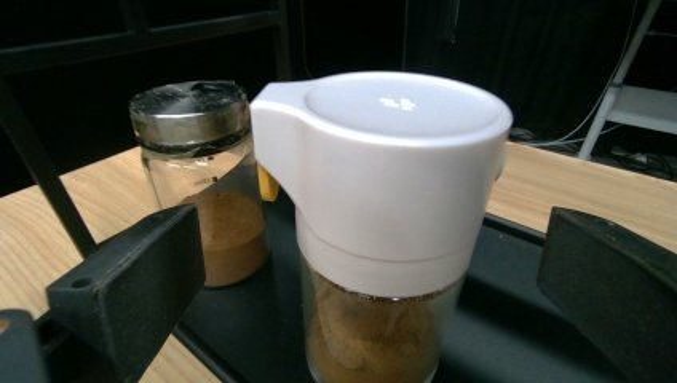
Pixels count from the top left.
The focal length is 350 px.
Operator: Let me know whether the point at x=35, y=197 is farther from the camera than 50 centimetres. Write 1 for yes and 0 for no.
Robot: 0
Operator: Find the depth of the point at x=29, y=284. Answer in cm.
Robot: approximately 21 centimetres
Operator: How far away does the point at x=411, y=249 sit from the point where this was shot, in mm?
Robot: approximately 78 millimetres
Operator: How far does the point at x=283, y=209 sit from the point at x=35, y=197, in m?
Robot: approximately 0.21 metres
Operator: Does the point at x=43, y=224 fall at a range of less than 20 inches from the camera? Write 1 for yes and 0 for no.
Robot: 1
